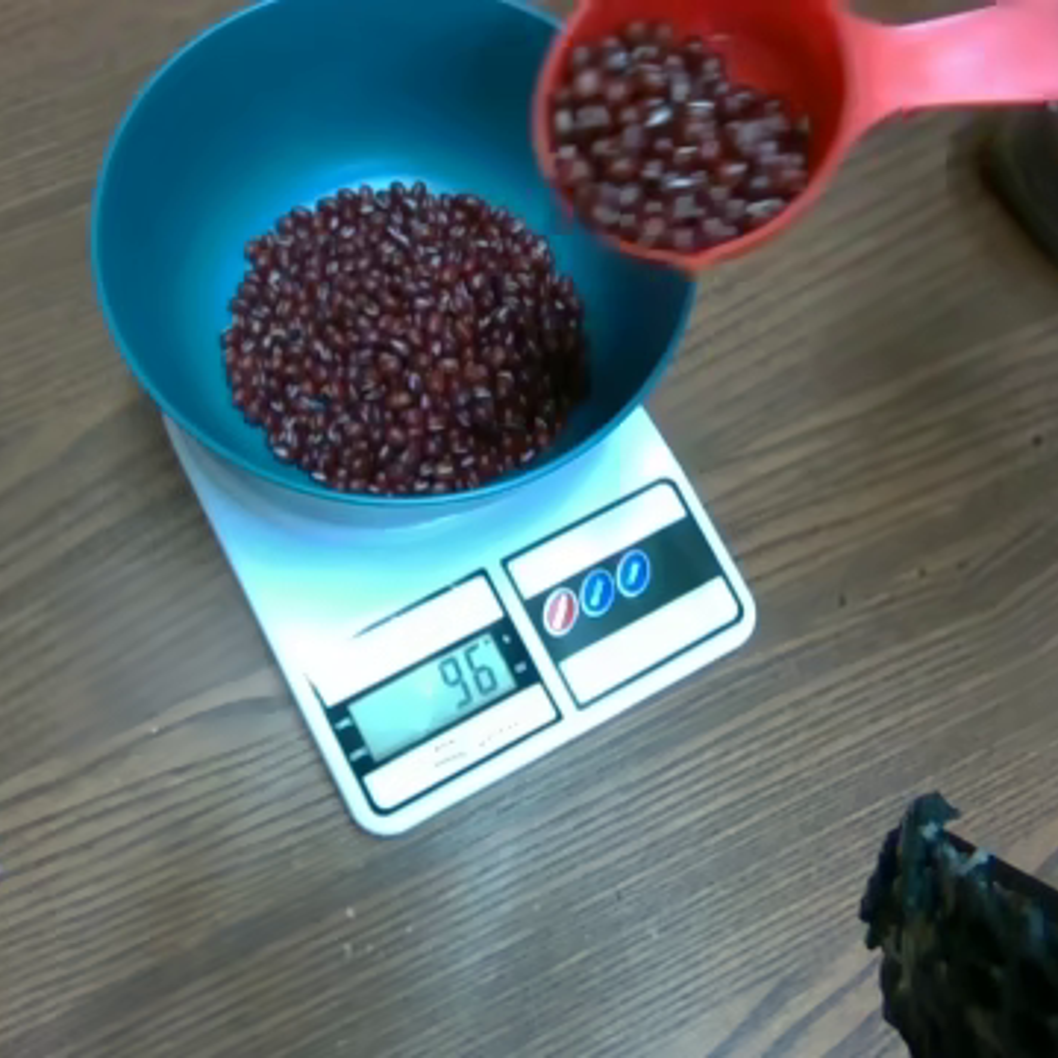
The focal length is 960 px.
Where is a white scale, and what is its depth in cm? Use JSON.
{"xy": [480, 627], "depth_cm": 31.8}
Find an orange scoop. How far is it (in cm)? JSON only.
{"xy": [853, 69], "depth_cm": 18.6}
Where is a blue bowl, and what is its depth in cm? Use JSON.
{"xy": [324, 98], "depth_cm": 31.6}
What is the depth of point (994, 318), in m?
0.385
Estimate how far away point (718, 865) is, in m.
0.318
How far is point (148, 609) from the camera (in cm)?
33.4
